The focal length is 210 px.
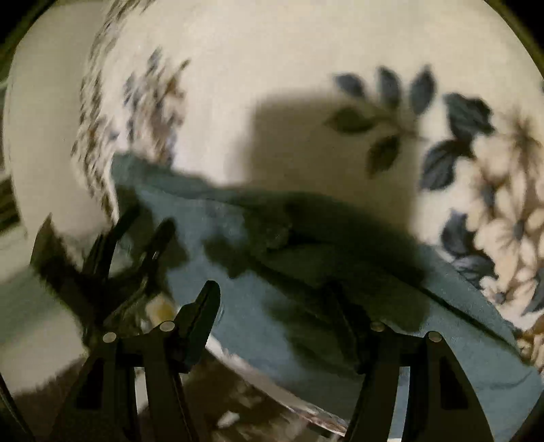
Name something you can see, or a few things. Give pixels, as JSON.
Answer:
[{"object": "bed cover", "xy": [289, 68]}, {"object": "pants", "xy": [272, 306]}]

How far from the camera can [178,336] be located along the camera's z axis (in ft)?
0.24

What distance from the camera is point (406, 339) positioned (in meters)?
0.07

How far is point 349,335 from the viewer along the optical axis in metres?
0.07
